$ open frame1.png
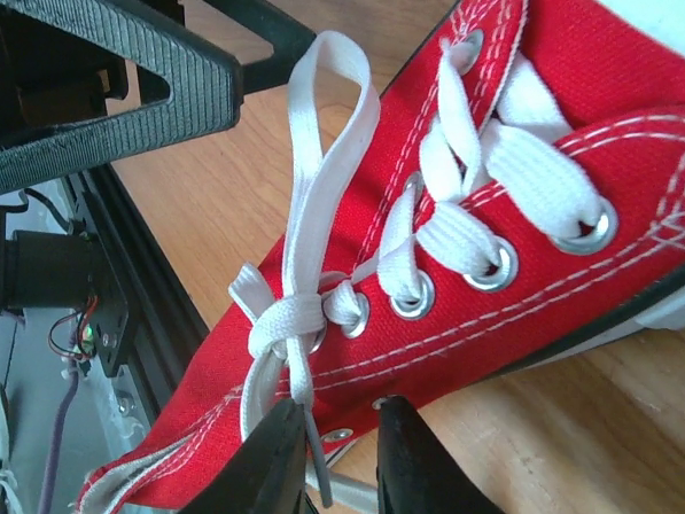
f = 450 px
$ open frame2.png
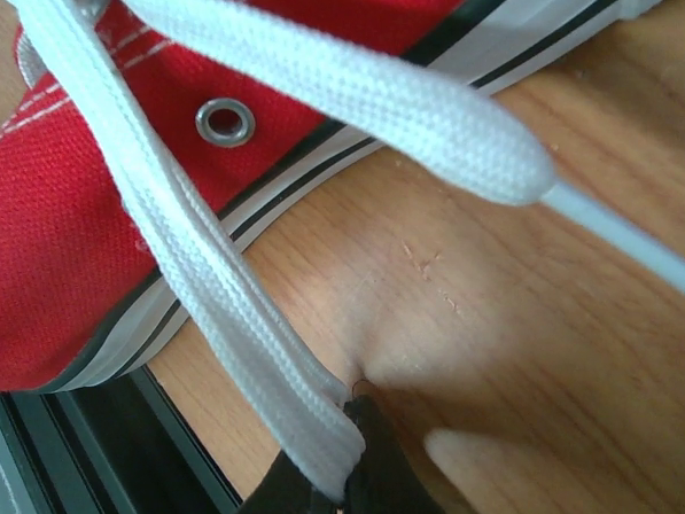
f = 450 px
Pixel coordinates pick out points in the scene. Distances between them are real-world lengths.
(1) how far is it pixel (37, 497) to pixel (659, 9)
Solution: around 244 millimetres
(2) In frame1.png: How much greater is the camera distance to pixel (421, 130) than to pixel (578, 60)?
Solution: around 34 millimetres
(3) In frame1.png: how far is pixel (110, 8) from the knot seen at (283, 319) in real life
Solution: around 73 millimetres
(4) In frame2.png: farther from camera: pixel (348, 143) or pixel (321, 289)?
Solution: pixel (321, 289)
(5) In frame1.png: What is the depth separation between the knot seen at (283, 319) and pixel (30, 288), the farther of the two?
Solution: around 238 millimetres
